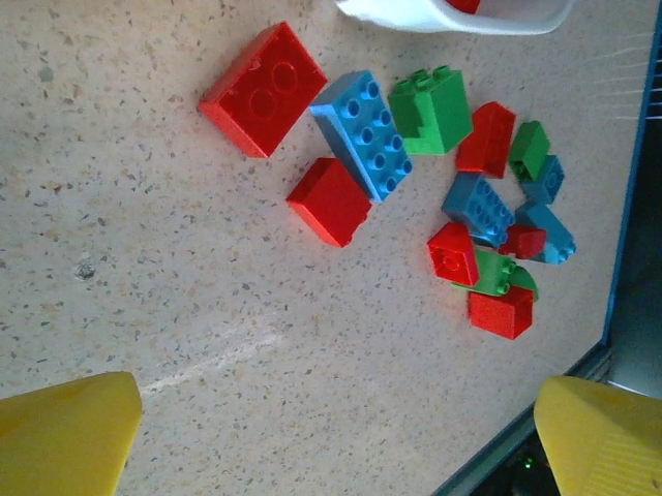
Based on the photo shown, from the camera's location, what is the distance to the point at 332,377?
259 mm

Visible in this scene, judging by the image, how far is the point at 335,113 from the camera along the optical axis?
195 mm

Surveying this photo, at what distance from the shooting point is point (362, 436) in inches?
11.43

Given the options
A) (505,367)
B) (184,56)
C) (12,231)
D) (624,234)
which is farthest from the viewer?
(624,234)

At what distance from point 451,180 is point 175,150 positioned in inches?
7.85

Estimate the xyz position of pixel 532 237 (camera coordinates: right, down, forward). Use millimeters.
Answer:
(165, -8, 329)

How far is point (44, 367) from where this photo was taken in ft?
0.51

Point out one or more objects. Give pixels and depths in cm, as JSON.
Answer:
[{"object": "loose bricks", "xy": [362, 135], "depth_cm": 20.7}]

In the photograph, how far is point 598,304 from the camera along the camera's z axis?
22.67 inches

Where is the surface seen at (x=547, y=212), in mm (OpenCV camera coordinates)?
(199, -32, 367)

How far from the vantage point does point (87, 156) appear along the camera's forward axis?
15.1cm

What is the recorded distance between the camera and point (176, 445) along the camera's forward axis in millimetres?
198

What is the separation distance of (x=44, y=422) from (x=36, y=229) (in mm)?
105

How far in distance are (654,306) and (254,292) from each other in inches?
26.15

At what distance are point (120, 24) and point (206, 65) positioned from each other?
3.4 cm

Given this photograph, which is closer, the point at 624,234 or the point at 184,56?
the point at 184,56

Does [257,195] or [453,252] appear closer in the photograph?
[257,195]

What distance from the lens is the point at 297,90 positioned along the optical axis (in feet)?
0.58
